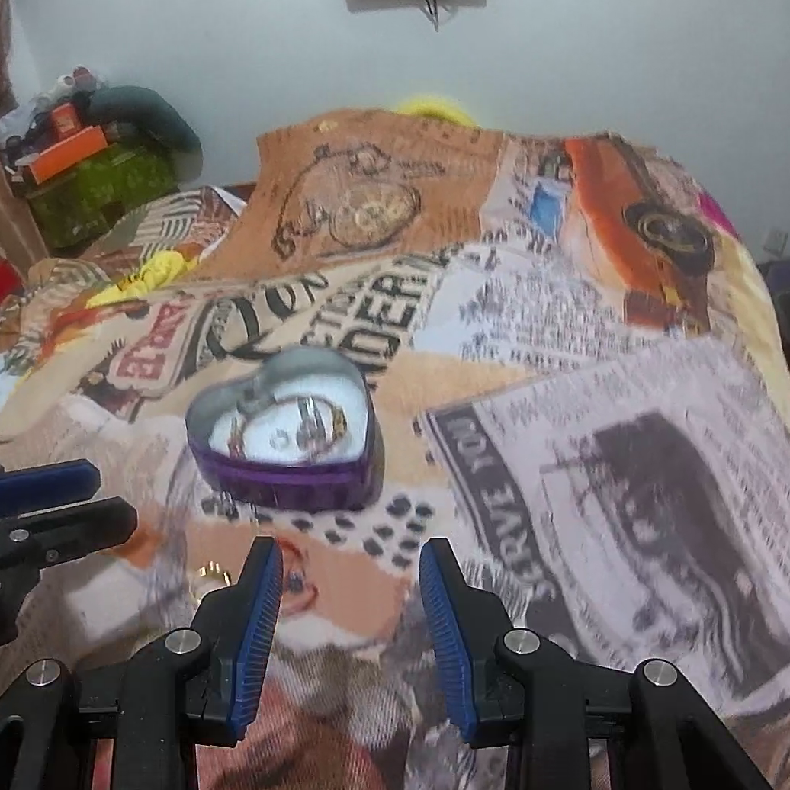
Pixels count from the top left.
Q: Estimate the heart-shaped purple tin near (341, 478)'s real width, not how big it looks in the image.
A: 9.8 centimetres.
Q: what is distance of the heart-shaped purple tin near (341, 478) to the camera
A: 21.7 centimetres.
